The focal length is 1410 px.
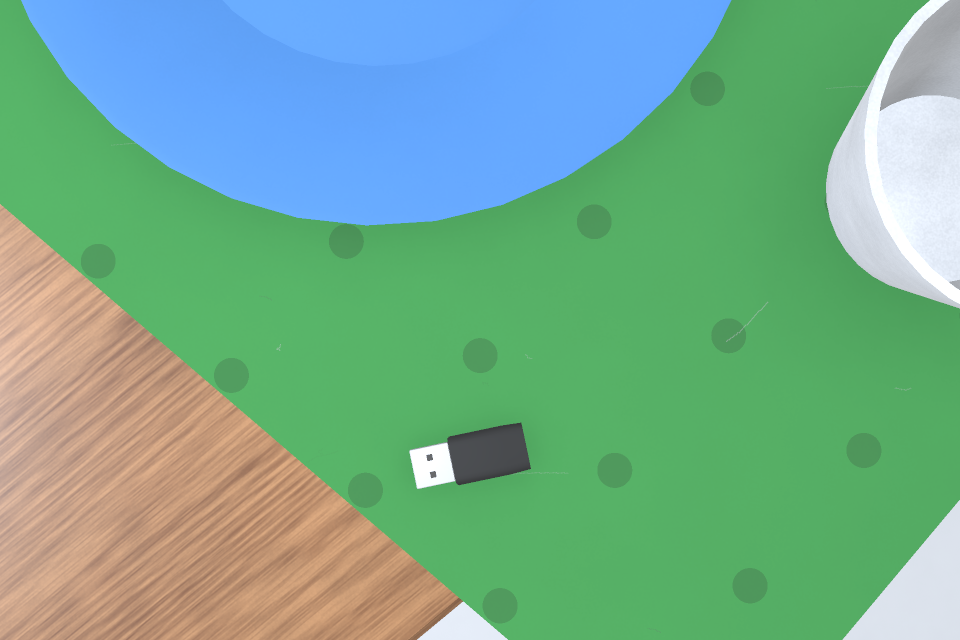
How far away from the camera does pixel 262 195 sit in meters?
0.422

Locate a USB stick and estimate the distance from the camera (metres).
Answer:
[472,457], 0.427 metres

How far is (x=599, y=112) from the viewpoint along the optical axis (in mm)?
424

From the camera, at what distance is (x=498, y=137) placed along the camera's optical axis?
1.395 feet

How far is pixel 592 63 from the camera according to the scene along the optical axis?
1.399ft

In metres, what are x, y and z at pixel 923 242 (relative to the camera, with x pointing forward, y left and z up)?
(0.432, -0.136, 0.024)

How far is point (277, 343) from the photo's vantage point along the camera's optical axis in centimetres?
43.5

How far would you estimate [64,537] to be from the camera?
0.434 m

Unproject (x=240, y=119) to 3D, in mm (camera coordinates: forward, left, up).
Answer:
(426, 72, 61)

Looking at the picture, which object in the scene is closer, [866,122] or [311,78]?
[866,122]

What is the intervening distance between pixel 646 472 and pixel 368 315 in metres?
0.098

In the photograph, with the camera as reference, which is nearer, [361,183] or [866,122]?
[866,122]

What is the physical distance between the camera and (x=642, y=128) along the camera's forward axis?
43.8 cm

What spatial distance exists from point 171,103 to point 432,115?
0.079 m

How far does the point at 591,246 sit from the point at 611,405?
49 mm

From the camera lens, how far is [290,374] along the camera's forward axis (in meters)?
0.435

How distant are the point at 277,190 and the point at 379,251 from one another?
0.037m
